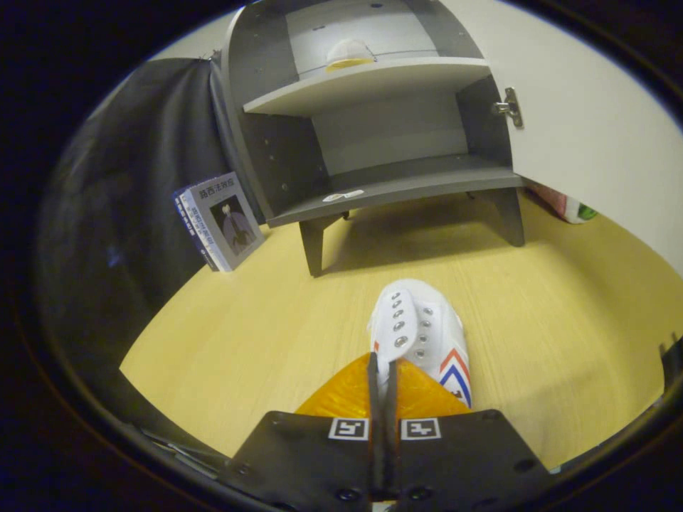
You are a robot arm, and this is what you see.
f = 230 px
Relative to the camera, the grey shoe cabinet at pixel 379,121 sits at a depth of 44 cm.
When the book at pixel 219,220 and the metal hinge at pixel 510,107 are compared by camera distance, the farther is the book.
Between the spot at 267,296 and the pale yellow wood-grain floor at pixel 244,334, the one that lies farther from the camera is the spot at 267,296.
